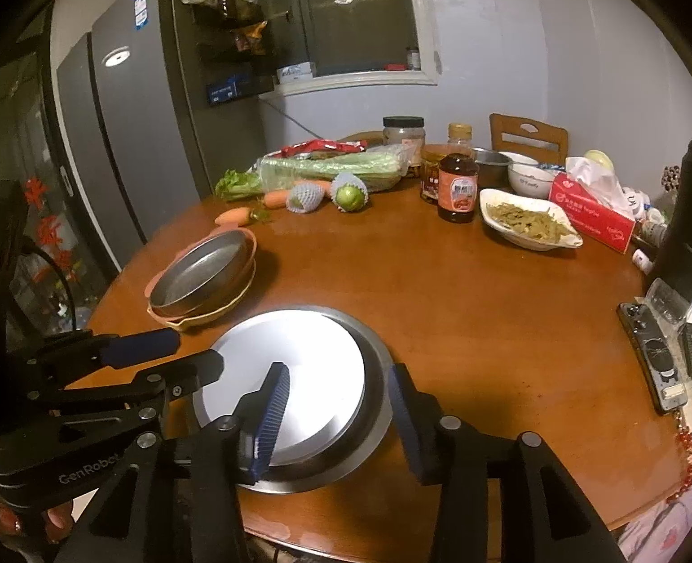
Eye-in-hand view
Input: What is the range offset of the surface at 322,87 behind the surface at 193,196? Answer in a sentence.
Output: Along the optical axis, the surface at 322,87 is offset behind the surface at 193,196 by 25.4 cm.
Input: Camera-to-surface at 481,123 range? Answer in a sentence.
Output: The surface at 481,123 is at a depth of 114.5 cm.
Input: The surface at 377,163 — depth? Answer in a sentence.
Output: The surface at 377,163 sits 46.8 cm from the camera.
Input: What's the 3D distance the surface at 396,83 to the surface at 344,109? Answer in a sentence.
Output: Measured in 3D, the distance from the surface at 396,83 to the surface at 344,109 is 30.4 cm.
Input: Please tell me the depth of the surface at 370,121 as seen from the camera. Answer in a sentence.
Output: Seen from the camera, the surface at 370,121 lies at a depth of 126.7 cm.
